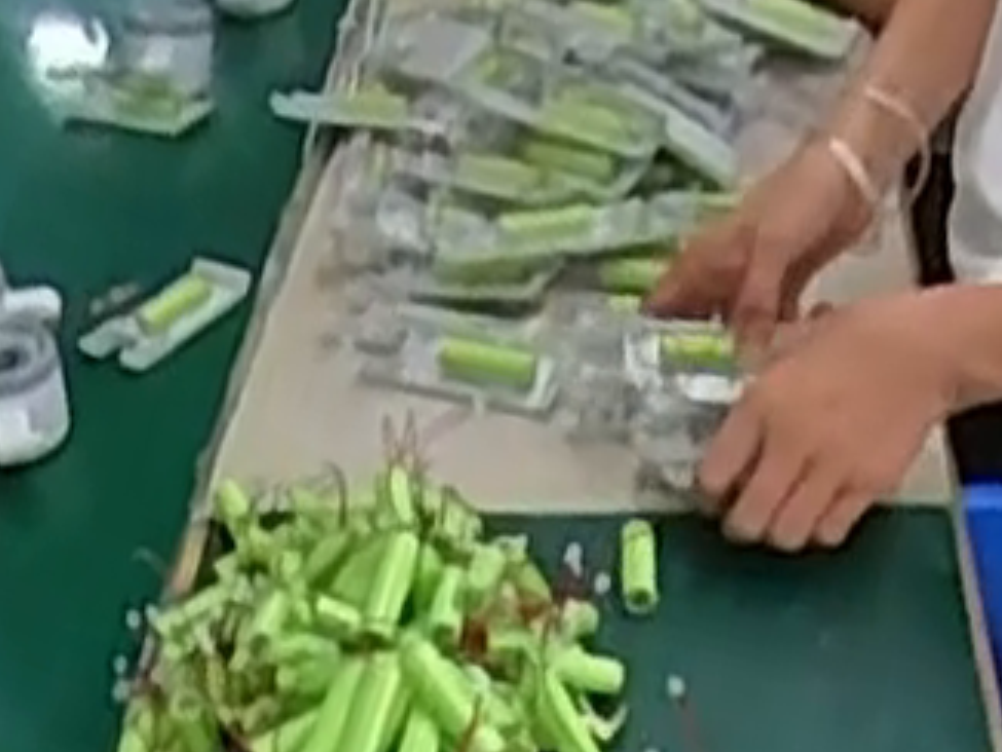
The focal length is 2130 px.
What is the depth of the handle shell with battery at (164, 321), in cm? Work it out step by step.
Edge pixels: (97, 360), (236, 265)
Actual span ≈ 9.6 cm
Span in the image = sqrt((236 - 97)^2 + (360 - 265)^2) = 168 px
Distance = focal length * actual span / span in the image = 2130 * 9.6 / 168 = 121.7 cm
